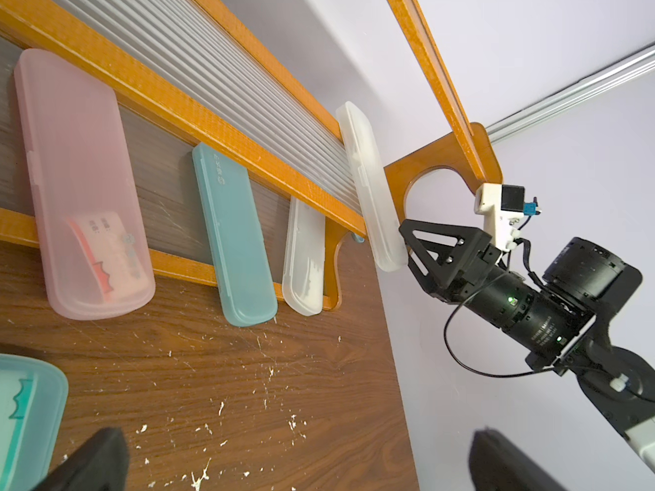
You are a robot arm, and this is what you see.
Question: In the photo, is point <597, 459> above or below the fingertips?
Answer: below

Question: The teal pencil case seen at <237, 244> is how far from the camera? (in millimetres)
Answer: 396 millimetres

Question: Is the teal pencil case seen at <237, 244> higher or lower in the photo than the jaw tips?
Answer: higher

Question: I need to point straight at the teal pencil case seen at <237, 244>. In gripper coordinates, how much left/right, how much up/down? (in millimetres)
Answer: 85 millimetres to the left, then 90 millimetres down

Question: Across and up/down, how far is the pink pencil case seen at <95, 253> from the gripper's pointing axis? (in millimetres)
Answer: 167 millimetres to the left, then 35 millimetres down

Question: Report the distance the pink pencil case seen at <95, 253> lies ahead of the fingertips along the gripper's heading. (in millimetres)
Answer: 170 millimetres

